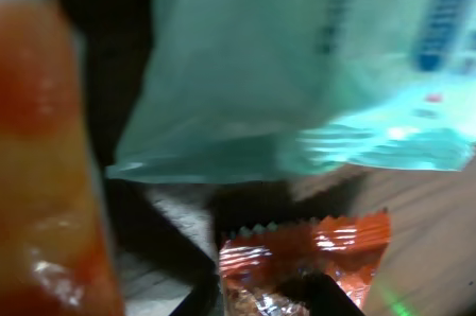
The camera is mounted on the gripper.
Input: is it lined up with the packet @ column 336, row 246 within 0.01 m or not
Yes or no?
Output: no
